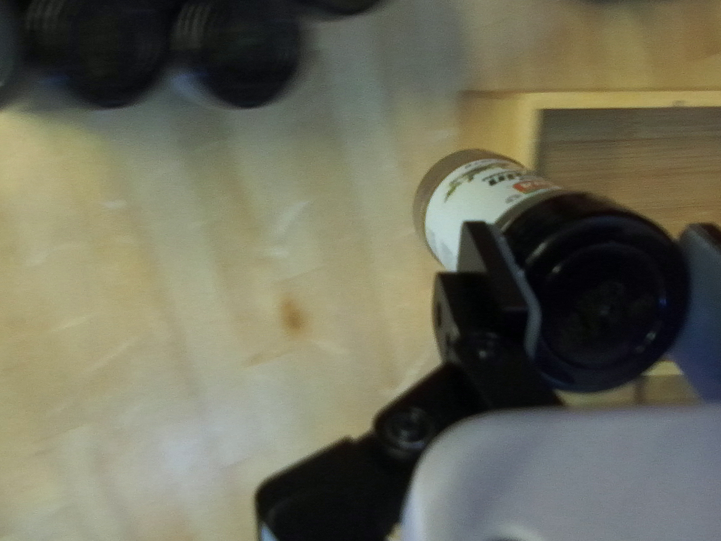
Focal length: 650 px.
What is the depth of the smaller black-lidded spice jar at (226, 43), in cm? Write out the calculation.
Physical size ≈ 4.4 cm
Edges: (173, 43), (302, 43)
Size in pixels = 302 − 173 = 129 px
Depth = focal length × physical size / size in pixels = 650 × 4.4 / 129 = 22.2 cm
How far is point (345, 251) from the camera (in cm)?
36.6
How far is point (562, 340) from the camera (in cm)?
14.9
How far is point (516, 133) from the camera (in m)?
0.310
